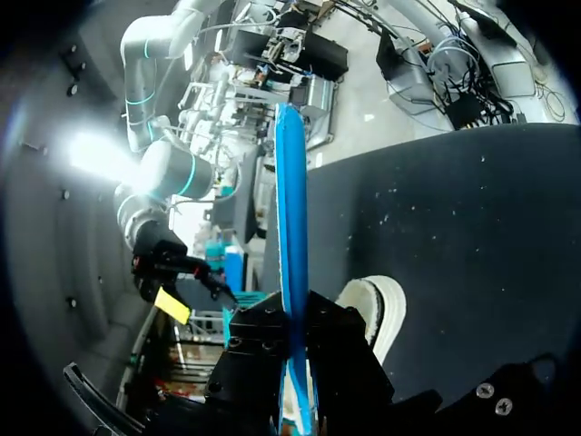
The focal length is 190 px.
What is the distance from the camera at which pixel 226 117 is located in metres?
3.311

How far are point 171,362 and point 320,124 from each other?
564.0cm

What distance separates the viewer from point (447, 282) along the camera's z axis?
14.1 centimetres

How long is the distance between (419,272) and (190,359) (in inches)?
200.18

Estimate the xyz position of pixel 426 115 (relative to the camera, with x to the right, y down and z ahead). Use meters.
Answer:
(0.677, -0.559, 0.711)

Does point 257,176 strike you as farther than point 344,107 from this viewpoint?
No

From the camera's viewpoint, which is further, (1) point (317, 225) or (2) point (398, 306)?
(1) point (317, 225)

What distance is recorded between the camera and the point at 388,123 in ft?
3.441

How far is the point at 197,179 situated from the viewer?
1.187ft

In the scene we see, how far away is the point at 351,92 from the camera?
1.431 meters

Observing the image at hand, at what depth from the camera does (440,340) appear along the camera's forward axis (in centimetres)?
12.8

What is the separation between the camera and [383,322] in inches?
6.65

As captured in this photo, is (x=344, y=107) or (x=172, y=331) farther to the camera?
(x=172, y=331)

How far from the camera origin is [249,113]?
3273 mm

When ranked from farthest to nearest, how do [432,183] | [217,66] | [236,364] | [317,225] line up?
1. [217,66]
2. [317,225]
3. [432,183]
4. [236,364]

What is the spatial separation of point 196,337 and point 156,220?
4683 millimetres

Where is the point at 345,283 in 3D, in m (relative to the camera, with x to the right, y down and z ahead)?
(0.079, 0.097, 0.291)

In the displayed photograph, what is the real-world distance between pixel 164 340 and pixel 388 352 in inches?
211.42

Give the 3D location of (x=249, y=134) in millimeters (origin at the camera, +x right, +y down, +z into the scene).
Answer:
(-956, -1806, 3551)

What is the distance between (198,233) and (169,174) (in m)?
5.007

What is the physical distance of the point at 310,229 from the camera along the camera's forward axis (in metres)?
0.415

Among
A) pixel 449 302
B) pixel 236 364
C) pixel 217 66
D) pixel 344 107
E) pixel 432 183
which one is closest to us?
pixel 236 364

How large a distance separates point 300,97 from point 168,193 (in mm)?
1755
